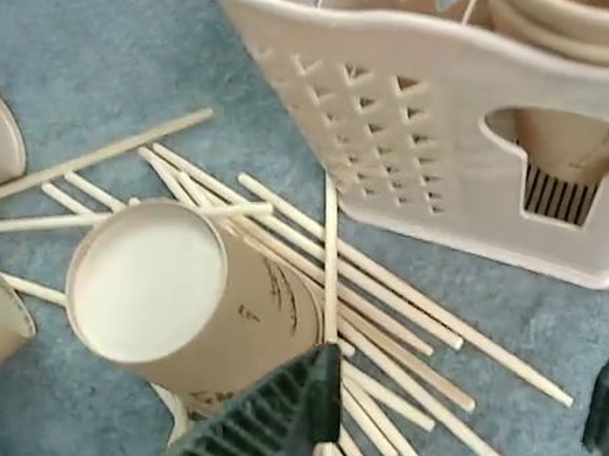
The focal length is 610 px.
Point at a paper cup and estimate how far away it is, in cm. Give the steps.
Position in the image: (175, 299)
Opposite edges: (148, 378), (233, 235)
Size in the image = sqrt((233 - 148)^2 + (378 - 235)^2) = 166 px
Actual size: about 5.0 cm
Depth = focal length * actual size / size in the image = 610 * 5.0 / 166 = 18.4 cm
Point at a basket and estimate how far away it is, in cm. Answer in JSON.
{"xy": [359, 14], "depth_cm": 14.3}
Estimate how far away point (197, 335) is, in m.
0.180
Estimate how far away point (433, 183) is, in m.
0.228
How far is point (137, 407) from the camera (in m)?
0.283
